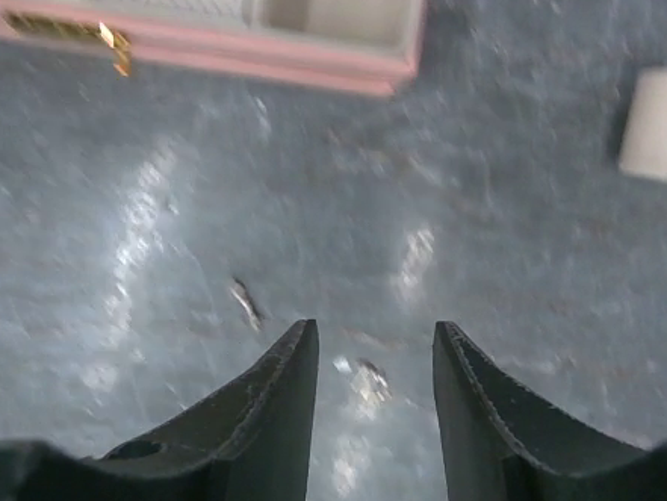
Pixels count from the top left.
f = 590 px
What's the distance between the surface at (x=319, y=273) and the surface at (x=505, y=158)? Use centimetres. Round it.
around 10 cm
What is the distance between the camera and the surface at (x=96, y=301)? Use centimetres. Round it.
around 29 cm
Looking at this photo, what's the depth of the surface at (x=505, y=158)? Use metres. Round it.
around 0.27 m
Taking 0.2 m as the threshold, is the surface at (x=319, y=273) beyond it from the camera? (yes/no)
yes
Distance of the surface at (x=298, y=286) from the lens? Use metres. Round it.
around 0.29 m
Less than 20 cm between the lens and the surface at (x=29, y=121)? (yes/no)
no
